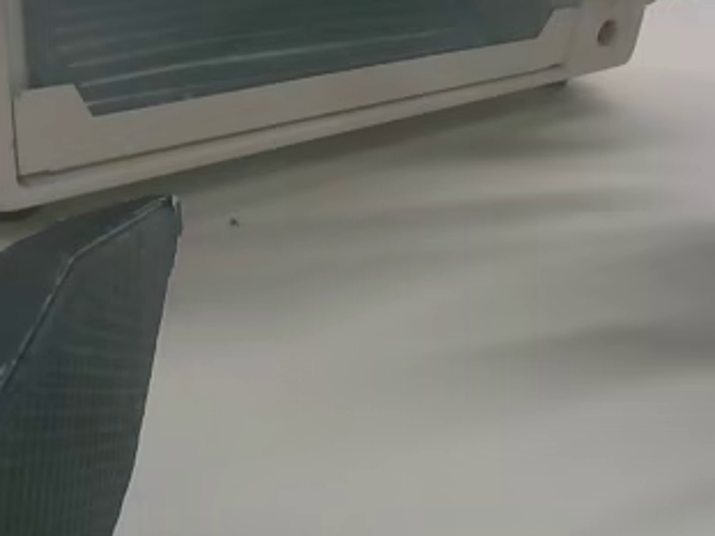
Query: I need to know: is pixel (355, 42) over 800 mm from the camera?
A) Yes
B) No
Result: B)
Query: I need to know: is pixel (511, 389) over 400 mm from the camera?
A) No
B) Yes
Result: A)
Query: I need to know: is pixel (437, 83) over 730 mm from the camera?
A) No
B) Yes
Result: A)
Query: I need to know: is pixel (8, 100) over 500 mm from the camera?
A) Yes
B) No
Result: B)
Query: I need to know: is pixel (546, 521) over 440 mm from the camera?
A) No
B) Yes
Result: A)
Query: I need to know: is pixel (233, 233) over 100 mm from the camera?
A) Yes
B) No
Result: A)
